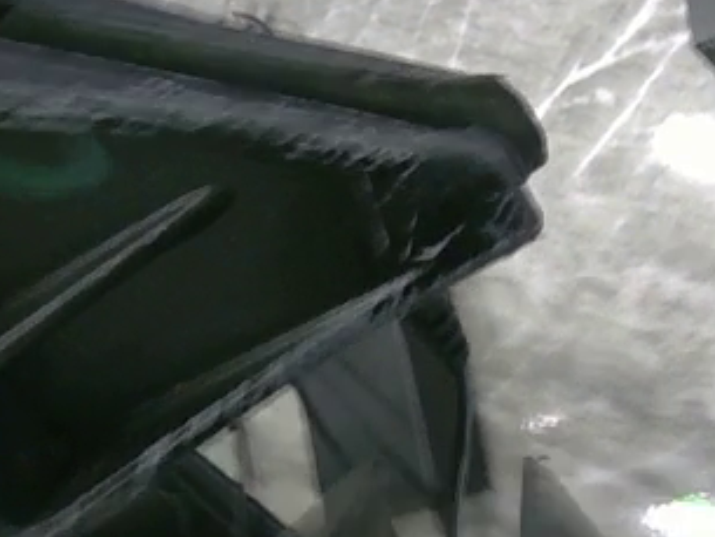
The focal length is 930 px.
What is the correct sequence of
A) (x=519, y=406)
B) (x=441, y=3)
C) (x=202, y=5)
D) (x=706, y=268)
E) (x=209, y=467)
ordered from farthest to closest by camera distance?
(x=202, y=5) → (x=209, y=467) → (x=441, y=3) → (x=519, y=406) → (x=706, y=268)

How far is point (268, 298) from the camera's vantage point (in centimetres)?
11.6

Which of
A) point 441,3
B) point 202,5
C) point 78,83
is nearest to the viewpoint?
point 78,83

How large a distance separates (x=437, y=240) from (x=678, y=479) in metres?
0.216

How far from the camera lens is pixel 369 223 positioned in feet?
0.361

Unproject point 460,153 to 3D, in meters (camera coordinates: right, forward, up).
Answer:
(0.012, 0.105, 0.013)

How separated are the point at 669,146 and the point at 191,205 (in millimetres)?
243

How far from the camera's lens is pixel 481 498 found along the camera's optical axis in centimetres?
33.9

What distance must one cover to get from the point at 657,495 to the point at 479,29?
198 mm

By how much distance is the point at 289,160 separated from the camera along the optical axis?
0.106m

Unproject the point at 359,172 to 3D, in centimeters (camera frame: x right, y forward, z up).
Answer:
(0.1, 10.6, 1.1)

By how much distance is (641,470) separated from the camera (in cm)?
29.9

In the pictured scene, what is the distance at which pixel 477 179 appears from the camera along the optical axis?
106 mm

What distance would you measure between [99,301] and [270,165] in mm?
28

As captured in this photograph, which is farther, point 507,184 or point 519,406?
point 519,406

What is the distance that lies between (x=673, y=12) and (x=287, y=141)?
0.852ft

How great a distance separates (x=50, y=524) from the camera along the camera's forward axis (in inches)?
4.80

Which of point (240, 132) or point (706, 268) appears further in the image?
point (706, 268)

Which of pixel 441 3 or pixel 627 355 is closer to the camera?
pixel 627 355

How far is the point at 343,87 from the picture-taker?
0.374ft

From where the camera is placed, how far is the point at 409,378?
0.327 m

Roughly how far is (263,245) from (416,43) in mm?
305

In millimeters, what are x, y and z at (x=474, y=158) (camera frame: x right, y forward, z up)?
(13, 105, 12)
